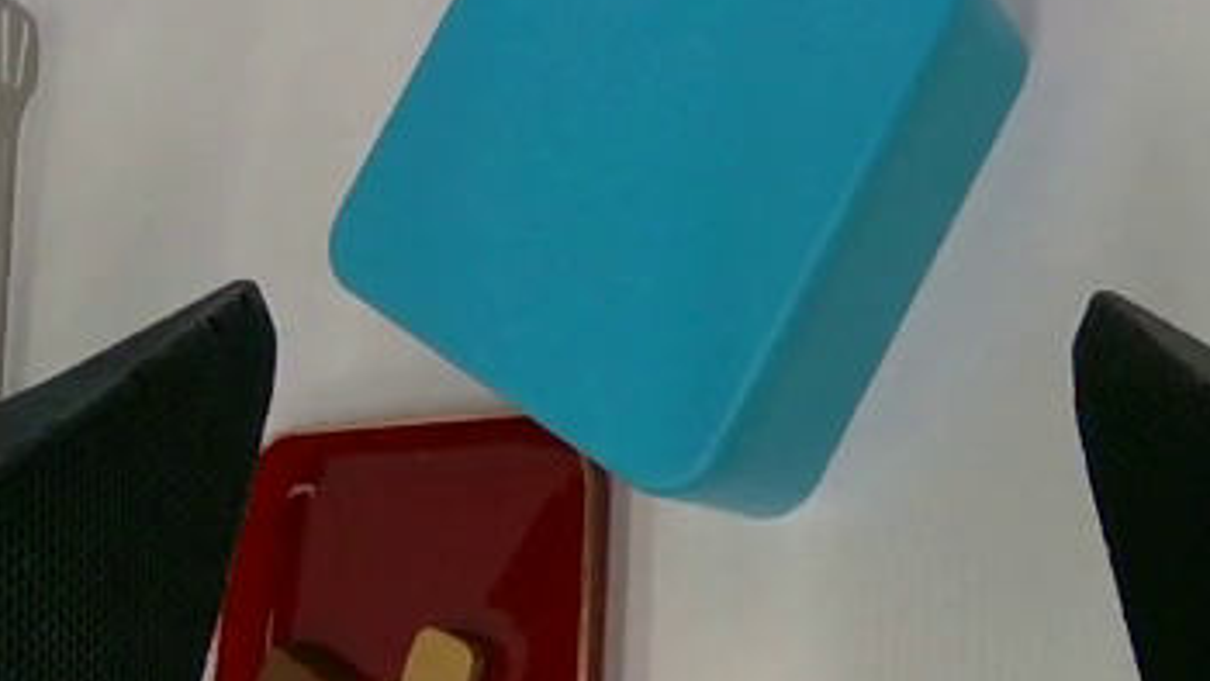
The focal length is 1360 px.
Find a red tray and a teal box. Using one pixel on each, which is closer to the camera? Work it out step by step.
Red tray: pixel (461, 527), depth ≈ 48.5 cm
Teal box: pixel (662, 184), depth ≈ 41.1 cm
Comparison: 41.1 < 48.5
Closer: teal box
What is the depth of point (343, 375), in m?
0.54
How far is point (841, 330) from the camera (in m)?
0.40
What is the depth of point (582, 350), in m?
0.41
